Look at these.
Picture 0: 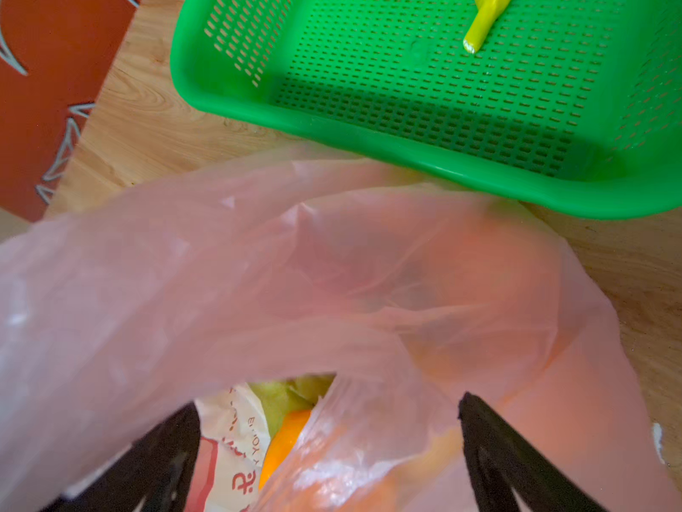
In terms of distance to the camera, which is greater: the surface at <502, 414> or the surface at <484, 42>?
The surface at <484, 42>
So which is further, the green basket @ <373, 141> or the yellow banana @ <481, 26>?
The yellow banana
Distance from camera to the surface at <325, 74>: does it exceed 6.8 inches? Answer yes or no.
Yes
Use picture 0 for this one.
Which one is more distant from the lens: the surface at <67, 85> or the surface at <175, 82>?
The surface at <67, 85>
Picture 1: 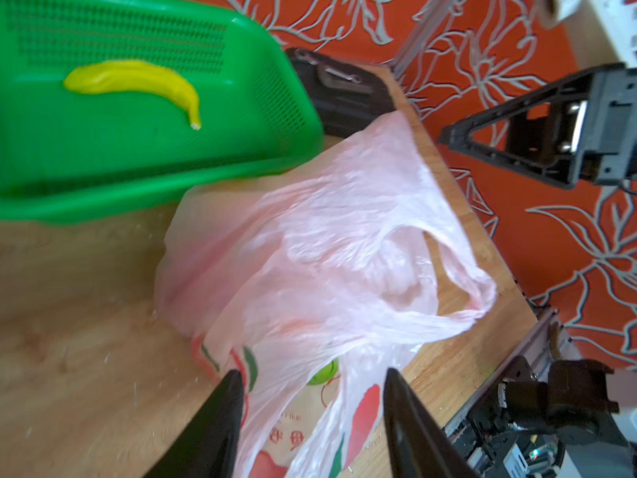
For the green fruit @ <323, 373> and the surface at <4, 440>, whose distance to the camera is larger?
The surface at <4, 440>
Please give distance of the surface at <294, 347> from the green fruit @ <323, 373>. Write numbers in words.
One inch
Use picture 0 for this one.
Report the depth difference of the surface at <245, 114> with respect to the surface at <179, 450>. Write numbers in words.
Five inches
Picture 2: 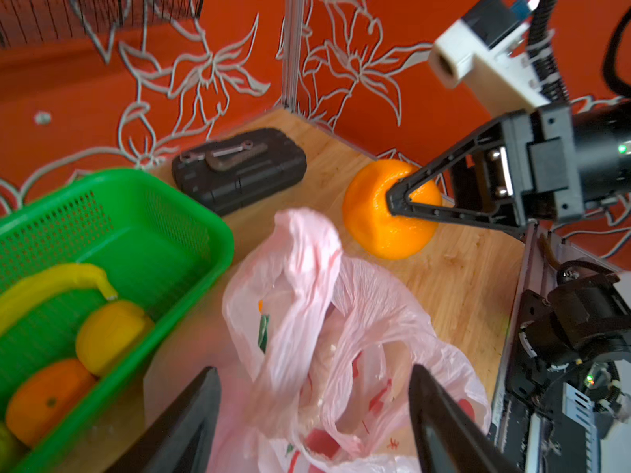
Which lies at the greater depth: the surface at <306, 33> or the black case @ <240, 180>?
The surface at <306, 33>
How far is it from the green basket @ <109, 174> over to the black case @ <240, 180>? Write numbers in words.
Eight inches
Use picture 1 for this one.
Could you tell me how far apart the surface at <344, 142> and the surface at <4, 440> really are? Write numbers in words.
Fourteen inches
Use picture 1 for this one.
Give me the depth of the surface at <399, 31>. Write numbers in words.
Twenty-eight inches
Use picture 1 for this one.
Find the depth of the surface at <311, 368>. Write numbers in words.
Six inches
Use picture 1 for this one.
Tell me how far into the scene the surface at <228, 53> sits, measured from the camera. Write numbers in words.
Seventeen inches
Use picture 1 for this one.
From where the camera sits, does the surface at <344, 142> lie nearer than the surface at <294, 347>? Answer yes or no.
No
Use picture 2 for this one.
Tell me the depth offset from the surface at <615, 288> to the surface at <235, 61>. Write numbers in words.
Eleven inches
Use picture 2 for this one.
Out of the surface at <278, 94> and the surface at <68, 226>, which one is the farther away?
The surface at <278, 94>
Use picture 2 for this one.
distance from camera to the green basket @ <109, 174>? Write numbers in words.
Sixteen inches
